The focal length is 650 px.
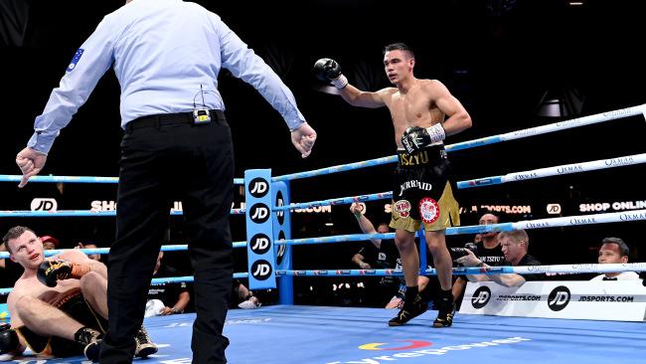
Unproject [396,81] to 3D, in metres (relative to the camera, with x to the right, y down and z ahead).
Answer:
(0.36, -0.50, 3.22)

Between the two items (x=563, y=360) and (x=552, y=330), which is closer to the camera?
(x=563, y=360)

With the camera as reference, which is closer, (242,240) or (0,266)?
(0,266)

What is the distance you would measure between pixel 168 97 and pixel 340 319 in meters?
2.01

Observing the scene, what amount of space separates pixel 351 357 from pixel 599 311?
1312mm

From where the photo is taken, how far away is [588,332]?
98.3 inches

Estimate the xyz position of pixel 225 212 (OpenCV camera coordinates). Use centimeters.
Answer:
(-25, 8, 170)

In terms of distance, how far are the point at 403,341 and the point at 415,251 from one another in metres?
0.76

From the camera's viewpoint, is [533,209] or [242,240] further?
[533,209]

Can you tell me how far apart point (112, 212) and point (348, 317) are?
154 centimetres

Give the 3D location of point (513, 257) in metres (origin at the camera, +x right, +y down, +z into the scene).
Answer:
(1.11, 0.44, 3.81)

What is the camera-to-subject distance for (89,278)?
2525 millimetres

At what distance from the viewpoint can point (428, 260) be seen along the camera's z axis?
233 inches

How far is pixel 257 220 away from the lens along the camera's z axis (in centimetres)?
440

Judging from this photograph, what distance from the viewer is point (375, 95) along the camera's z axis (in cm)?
340

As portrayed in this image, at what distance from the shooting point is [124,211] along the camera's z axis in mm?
1626

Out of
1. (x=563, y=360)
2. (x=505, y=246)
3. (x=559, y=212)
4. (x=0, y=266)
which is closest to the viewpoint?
(x=563, y=360)

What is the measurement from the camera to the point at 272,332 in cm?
294

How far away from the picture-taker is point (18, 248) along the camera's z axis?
106 inches

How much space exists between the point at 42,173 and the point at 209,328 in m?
6.69

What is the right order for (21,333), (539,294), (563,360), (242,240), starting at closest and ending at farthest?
(563,360), (21,333), (539,294), (242,240)

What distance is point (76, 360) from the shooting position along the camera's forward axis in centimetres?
238

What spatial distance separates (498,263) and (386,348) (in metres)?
2.13
